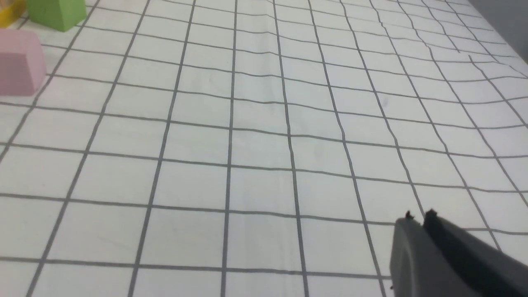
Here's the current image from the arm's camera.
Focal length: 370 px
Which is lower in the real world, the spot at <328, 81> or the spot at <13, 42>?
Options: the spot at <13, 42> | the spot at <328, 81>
the spot at <328, 81>
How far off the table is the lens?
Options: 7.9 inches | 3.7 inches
7.9 inches
